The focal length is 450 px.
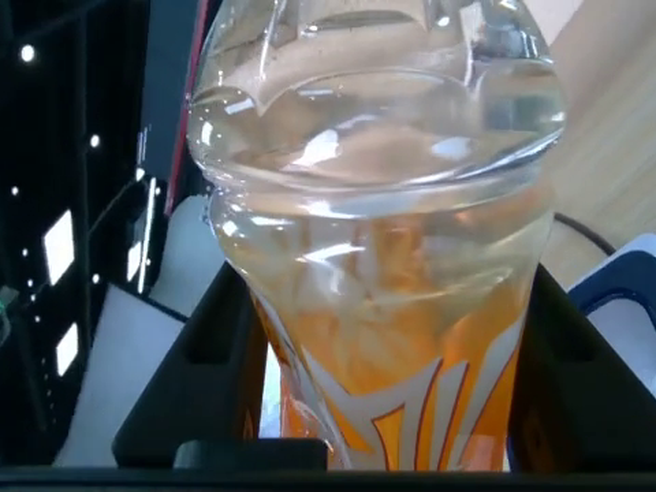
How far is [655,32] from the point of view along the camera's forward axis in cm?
30.0

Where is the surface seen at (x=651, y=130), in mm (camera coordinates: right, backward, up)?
(200, -270, 72)

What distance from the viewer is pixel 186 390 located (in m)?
0.076

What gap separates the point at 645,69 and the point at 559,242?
0.428ft

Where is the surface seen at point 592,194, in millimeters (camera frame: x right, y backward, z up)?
(181, -301, 35)

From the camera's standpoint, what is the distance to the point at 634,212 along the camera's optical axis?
10.19 inches

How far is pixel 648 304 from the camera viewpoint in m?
0.148

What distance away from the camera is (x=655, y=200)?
24.7cm

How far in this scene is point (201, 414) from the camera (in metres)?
0.072

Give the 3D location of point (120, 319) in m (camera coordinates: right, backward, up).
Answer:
(-0.318, -0.694, -0.113)

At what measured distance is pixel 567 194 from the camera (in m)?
0.329

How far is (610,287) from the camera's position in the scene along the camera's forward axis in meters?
0.165

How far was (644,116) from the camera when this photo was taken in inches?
11.06
